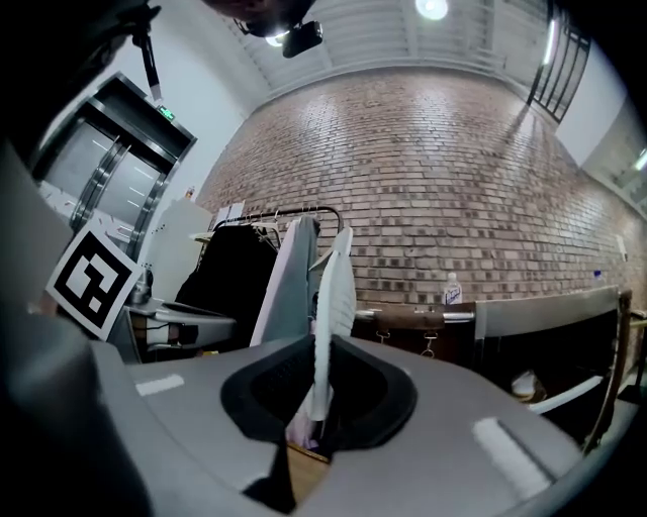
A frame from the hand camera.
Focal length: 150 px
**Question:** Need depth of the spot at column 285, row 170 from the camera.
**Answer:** Approximately 1.31m.

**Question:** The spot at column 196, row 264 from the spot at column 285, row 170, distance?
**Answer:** Approximately 1.32m.

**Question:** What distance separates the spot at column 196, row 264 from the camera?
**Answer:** Approximately 1.32m.

